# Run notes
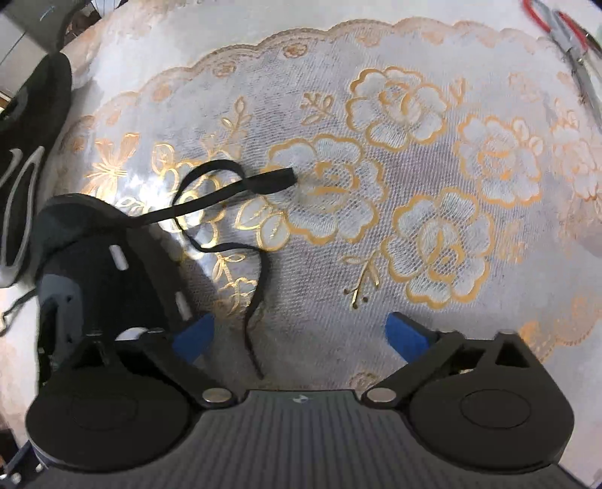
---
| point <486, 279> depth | 13.5 cm |
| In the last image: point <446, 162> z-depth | 14.6 cm |
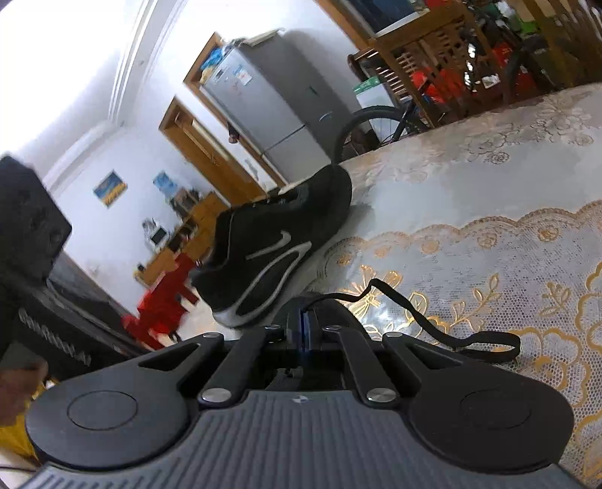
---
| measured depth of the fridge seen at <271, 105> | 172.5 cm |
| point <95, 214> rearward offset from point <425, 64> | 214.8 cm |
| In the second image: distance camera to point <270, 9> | 160.8 cm |
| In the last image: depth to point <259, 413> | 5.1 cm |
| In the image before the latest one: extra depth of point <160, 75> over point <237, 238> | 2.8 cm |
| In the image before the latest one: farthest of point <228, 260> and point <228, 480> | Point <228, 260> |
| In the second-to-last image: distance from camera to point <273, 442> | 4.1 cm |
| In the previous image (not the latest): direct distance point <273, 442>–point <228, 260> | 12.5 cm |
